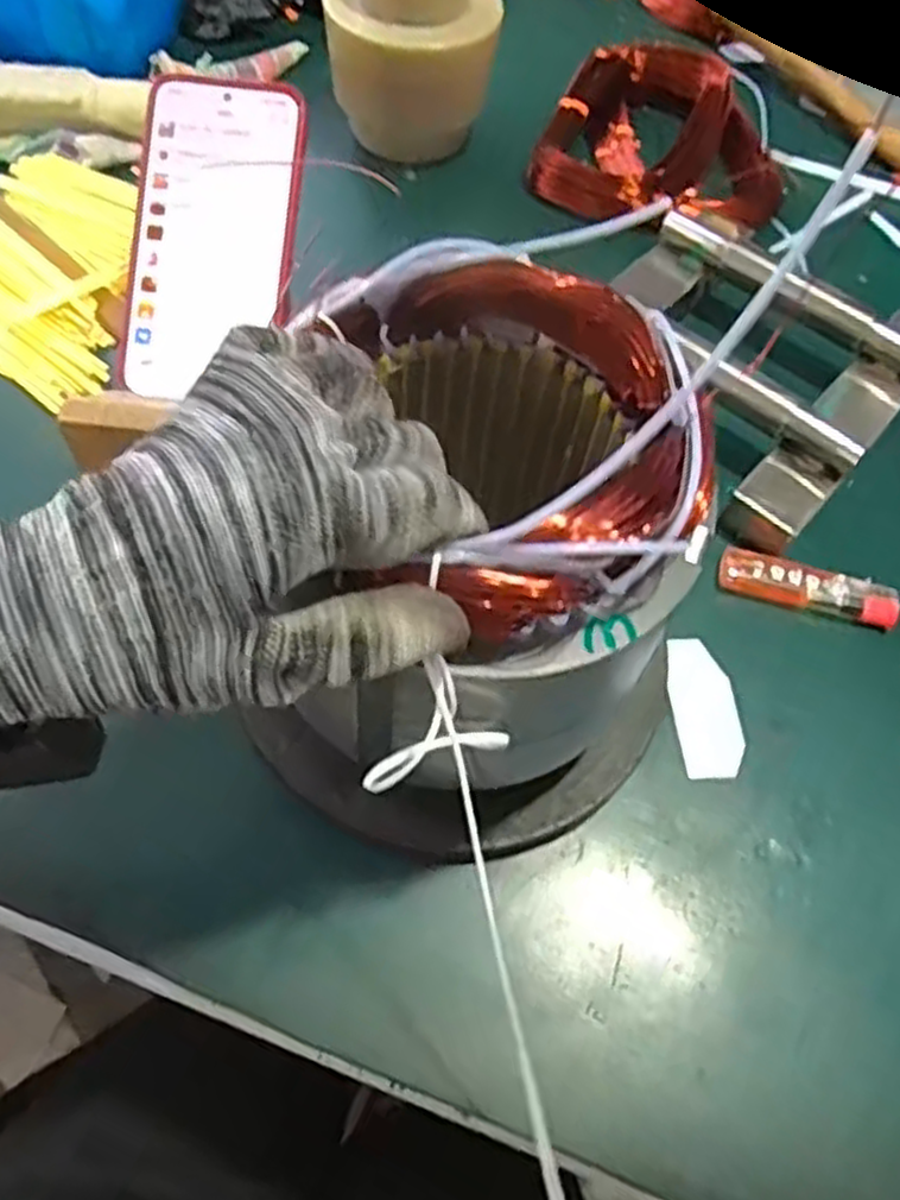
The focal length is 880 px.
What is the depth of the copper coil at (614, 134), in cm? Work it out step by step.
Endpoints: (525, 177), (782, 177)
True size ≈ 18.1 cm
Size in pixels = 782 − 525 = 257 px
Depth = focal length × true size / size in pixels = 880 × 18.1 / 257 = 62.0 cm
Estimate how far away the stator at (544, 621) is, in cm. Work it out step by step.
Endpoints: (466, 239), (466, 862)
True size ≈ 22.4 cm
Size in pixels = 862 − 239 = 623 px
Depth = focal length × true size / size in pixels = 880 × 22.4 / 623 = 31.6 cm
